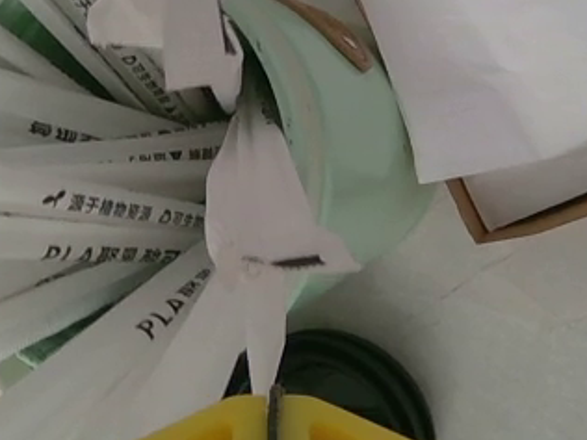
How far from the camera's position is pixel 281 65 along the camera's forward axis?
15.3 cm

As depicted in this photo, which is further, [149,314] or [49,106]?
[49,106]

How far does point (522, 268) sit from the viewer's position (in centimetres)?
28.9

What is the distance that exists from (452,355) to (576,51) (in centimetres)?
13.2

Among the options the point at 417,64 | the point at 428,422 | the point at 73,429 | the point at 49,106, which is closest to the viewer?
the point at 73,429

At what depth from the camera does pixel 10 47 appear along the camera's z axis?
0.593 feet

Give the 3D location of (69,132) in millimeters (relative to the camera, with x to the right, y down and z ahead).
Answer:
(-60, -24, 192)

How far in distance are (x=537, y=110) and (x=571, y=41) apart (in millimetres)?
24

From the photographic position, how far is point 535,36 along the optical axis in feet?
0.773

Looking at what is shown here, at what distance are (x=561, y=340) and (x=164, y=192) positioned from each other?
0.600 feet

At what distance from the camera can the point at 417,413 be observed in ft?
0.929

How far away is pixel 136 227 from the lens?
0.543 ft

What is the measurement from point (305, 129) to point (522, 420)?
190 mm

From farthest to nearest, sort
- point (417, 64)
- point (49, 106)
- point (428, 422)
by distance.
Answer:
point (428, 422)
point (417, 64)
point (49, 106)

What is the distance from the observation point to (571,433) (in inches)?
11.44

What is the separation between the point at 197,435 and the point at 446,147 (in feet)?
0.569

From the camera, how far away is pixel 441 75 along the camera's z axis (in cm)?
24.2

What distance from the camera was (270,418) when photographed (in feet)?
0.271

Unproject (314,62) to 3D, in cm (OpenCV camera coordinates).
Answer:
(0.5, -4.0, 18.3)

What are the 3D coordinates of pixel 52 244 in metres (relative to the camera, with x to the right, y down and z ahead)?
(-0.050, 0.005, 0.151)

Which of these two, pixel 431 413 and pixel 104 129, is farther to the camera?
pixel 431 413

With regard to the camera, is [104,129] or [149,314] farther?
[104,129]

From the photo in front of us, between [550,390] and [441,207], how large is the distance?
8.2 centimetres
